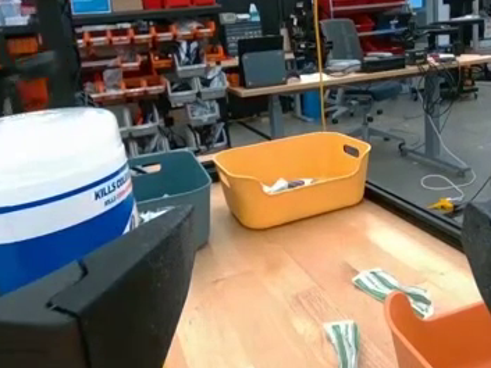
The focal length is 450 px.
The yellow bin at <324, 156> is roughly 193mm across.
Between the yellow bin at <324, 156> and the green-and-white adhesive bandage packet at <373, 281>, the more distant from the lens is the yellow bin.
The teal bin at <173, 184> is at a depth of 680mm.
